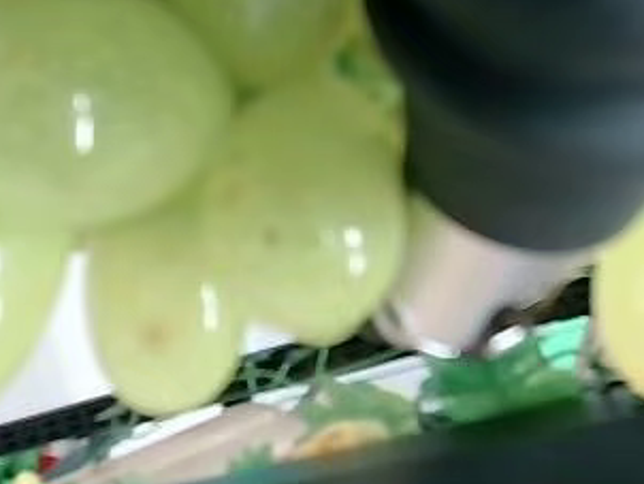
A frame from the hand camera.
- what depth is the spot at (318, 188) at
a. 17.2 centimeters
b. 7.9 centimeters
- b
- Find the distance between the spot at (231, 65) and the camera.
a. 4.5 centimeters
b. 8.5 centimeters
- b
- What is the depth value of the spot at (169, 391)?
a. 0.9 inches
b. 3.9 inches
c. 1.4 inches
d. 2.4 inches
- b
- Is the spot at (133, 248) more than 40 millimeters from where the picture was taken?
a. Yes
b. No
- a
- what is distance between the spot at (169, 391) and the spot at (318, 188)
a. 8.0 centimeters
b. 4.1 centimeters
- b
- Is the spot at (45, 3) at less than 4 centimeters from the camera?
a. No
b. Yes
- a
